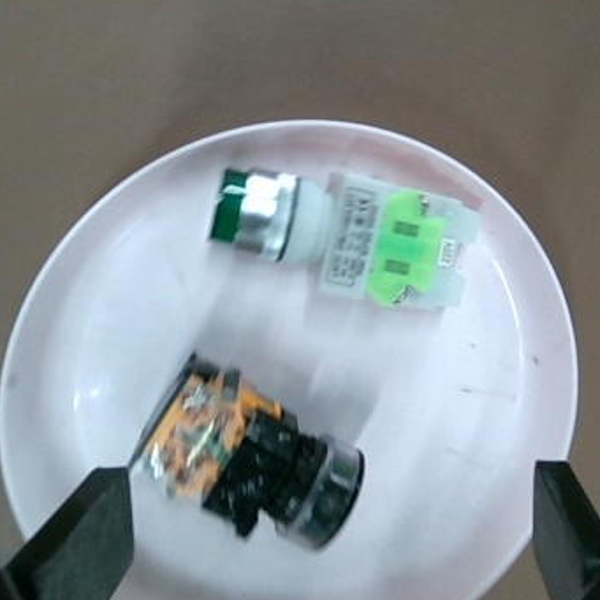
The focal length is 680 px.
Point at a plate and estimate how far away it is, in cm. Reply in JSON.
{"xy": [453, 398], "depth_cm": 24.7}
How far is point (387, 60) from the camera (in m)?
0.230
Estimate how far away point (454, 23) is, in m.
0.234
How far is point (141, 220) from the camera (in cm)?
21.4
